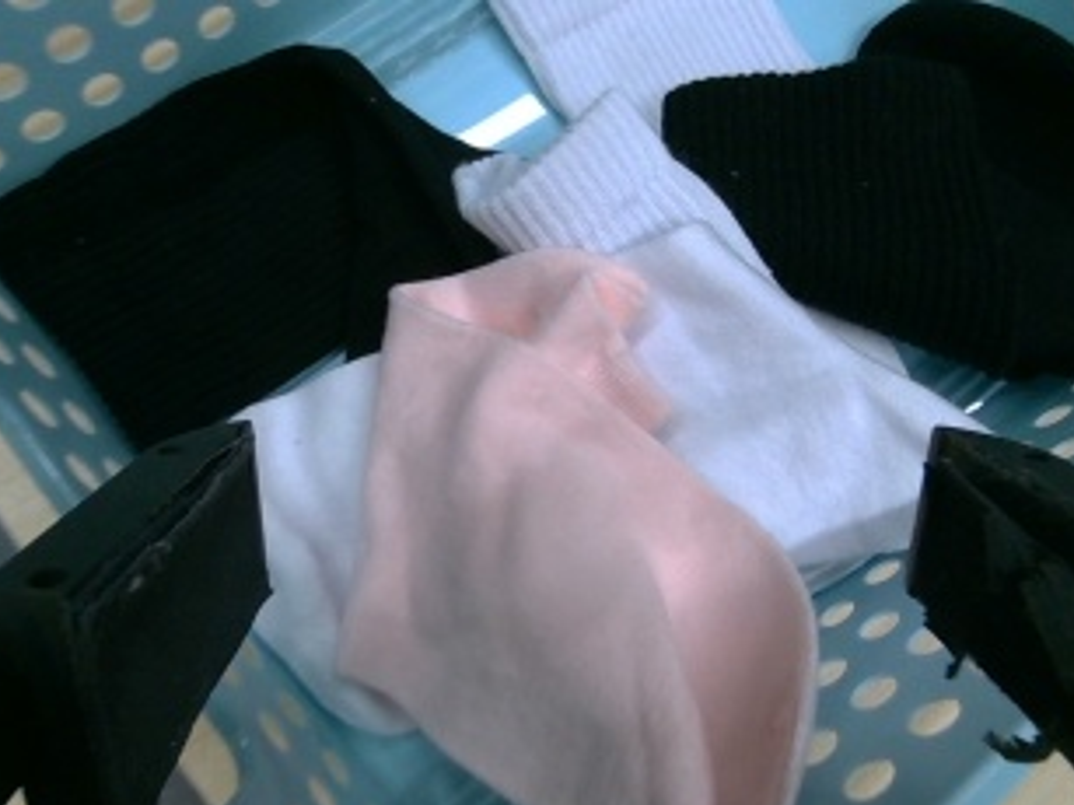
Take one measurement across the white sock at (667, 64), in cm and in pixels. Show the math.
True size ≈ 7.8 cm
Endpoints: (530, 64), (809, 64)
Apparent size = 809 − 530 = 279 px
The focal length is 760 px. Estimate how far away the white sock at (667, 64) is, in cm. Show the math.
Depth = focal length × true size / apparent size = 760 × 7.8 / 279 = 21.2 cm
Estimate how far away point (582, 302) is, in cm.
14.7
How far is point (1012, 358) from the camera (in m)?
0.173
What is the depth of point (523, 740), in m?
0.137
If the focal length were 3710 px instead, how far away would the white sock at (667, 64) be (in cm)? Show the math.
Depth = focal length × true size / apparent size = 3710 × 7.8 / 279 = 103.7 cm
